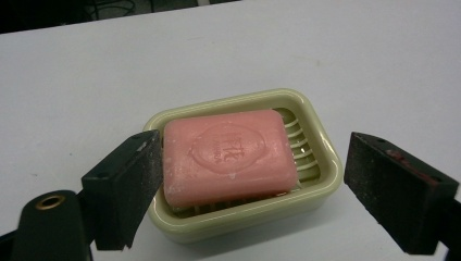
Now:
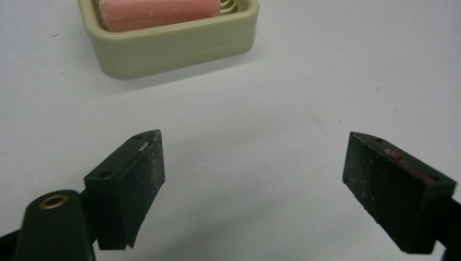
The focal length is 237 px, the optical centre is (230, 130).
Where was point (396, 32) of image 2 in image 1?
out of view
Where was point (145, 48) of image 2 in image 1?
[208, 229]
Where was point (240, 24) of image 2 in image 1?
[318, 198]
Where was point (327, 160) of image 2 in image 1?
out of view
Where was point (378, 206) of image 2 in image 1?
on the gripper
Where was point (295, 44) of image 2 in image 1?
hidden
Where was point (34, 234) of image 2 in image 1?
on the gripper
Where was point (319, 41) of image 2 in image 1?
hidden
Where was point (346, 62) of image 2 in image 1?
hidden
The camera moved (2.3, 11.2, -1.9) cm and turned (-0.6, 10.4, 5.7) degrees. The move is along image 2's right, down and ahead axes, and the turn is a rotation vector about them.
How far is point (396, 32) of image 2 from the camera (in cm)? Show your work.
Same point in image 1: out of view, so can't triangulate
Depth ≈ 24.1 cm
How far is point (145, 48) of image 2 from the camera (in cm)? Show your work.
Same point in image 1: (208, 229)
Lens distortion: small
Without the rotation = (208, 229) rotated by (0.6, -10.4, -5.7) degrees = (174, 233)
Shift in y = 233 - 48 = 185 px
Pixels from centre = 233 - 130 = 103 px
Depth = (focal length * move down - pixels from centre * move ahead) / shift = (237 * 11.2 - 103 * (-1.9)) / 185 = (2654.4 - (-195.7)) / 185 = 2850.1 / 185 = 15.4 cm
